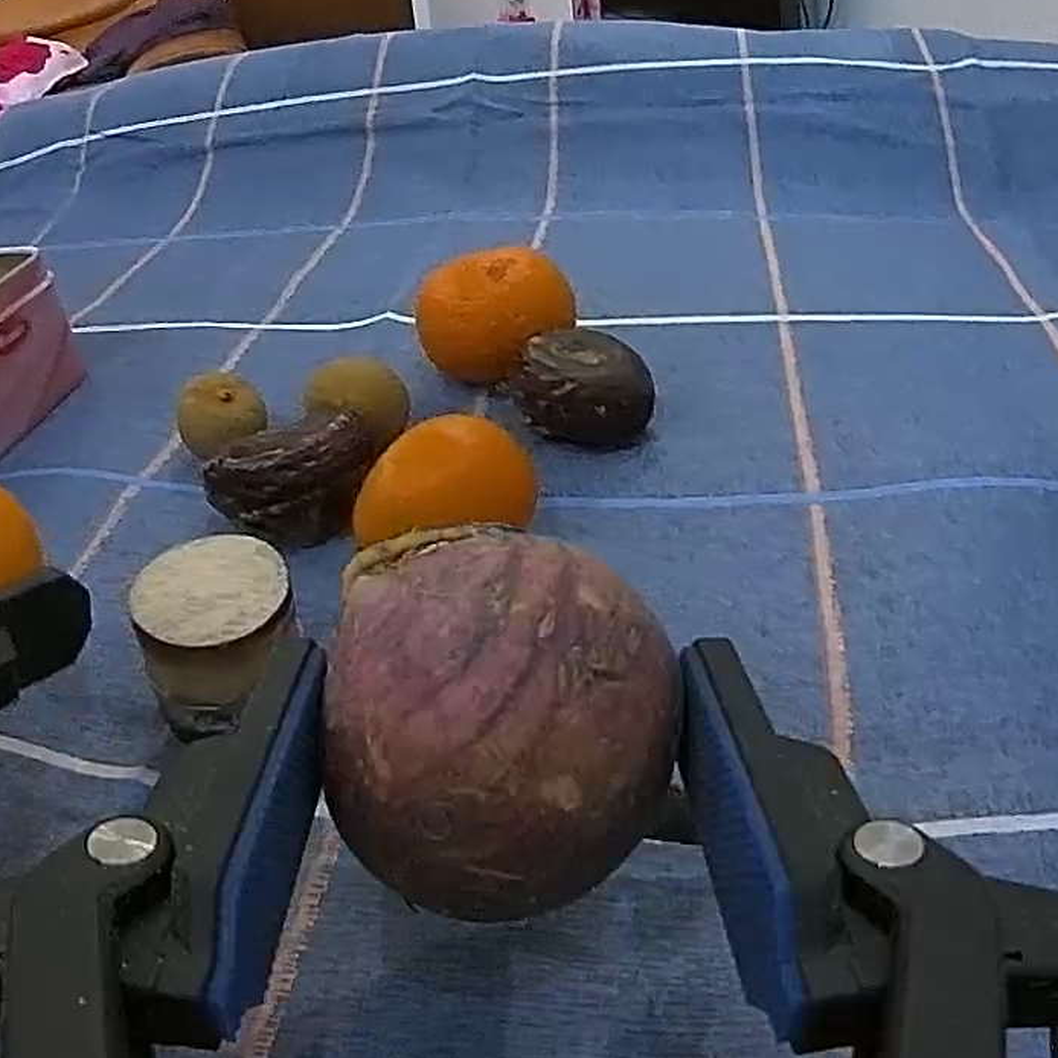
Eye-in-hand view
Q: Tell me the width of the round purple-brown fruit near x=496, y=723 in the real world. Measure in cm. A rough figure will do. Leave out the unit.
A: 4
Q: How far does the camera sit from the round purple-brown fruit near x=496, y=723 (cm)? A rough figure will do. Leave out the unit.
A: 9
